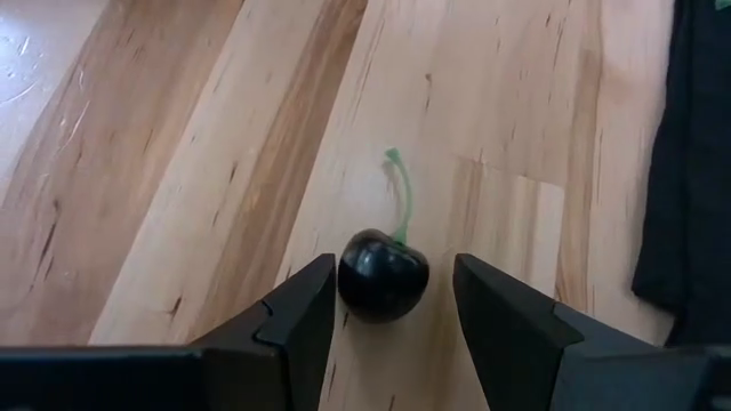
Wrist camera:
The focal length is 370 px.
I'm wondering whether the dark cherry at [384, 267] is less wide than 5.3 cm. yes
i need the depth for the dark cherry at [384, 267]
Give it in centimetres. 10.0
